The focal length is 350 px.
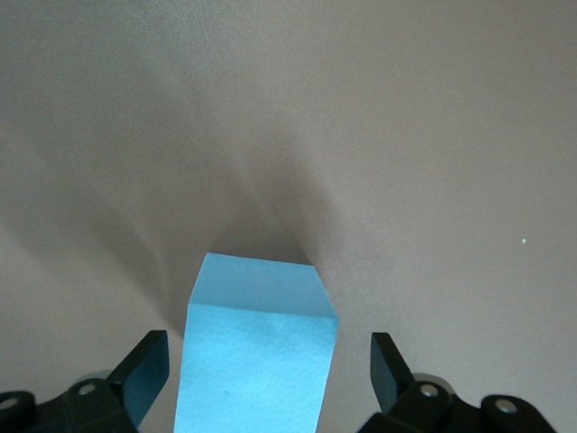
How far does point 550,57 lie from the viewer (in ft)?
0.601

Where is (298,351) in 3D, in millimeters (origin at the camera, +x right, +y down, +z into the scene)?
(3, 51, 135)

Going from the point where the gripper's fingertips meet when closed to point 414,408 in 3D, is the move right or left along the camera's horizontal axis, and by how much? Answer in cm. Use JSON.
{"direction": "right", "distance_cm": 4.5}

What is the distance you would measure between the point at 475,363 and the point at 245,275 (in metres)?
0.164

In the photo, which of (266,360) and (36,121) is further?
(36,121)

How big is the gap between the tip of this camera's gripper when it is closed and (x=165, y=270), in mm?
70

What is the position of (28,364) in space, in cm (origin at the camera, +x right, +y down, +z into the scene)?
(-14.3, 7.9, 18.9)

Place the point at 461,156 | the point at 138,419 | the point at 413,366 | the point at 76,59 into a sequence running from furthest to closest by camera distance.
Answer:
the point at 413,366 → the point at 461,156 → the point at 76,59 → the point at 138,419

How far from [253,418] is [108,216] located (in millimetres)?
118

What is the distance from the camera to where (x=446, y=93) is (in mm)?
181

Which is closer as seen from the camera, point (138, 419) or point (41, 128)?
point (138, 419)

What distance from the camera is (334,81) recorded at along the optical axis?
6.85 inches

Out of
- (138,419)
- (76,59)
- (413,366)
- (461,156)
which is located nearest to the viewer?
(138,419)

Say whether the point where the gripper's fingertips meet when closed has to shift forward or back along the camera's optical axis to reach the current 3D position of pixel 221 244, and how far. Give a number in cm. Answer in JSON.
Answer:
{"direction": "forward", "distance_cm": 2.2}

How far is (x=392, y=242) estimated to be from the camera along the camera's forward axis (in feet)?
0.645

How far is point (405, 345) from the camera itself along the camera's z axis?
0.213 metres

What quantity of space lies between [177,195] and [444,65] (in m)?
0.152

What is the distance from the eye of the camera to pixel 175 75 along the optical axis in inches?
6.50

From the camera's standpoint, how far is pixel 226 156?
176 mm

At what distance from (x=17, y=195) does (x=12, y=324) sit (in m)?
0.070

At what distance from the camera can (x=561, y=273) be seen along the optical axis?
0.701 ft

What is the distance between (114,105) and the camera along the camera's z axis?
165 millimetres

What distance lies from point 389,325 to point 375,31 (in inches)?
6.34

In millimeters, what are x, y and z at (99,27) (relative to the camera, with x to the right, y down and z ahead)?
(-87, -88, 157)

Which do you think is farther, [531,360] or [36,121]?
[531,360]

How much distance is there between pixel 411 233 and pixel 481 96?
8.1 cm

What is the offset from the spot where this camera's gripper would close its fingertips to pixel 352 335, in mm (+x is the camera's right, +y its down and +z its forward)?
(47, 6, 43)
